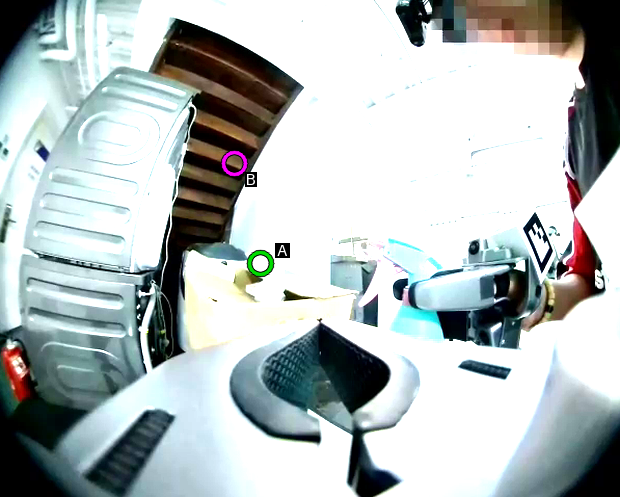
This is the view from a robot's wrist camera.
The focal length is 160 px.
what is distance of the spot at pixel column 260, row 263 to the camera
1.8 ft
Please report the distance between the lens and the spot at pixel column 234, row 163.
4.6 ft
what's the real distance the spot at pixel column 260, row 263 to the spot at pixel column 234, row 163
4.6 ft
